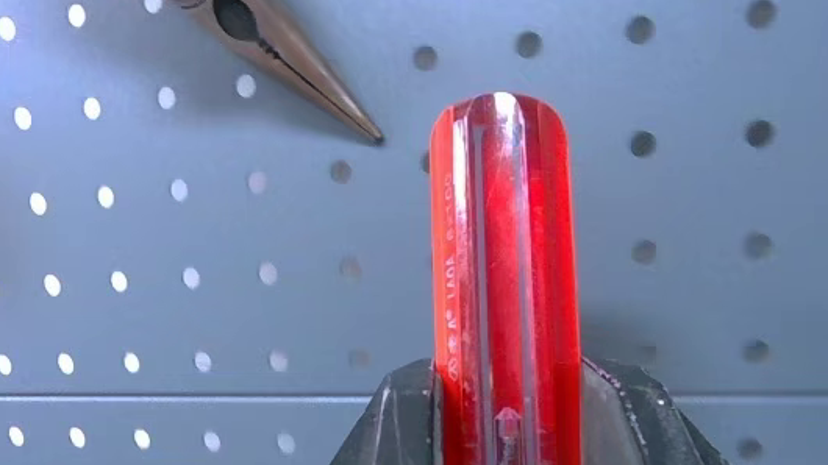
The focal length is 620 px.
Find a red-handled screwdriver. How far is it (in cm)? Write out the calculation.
Pixel: (503, 306)
Endpoints: (442, 385), (580, 378)
Apparent size = sqrt((580 - 442)^2 + (385 - 378)^2) = 138 px
Real size: about 2.1 cm
Distance from the camera = focal length * real size / apparent size = 620 * 2.1 / 138 = 9.4 cm
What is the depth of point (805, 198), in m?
0.13
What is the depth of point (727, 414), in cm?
14.5
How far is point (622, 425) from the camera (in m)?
0.08
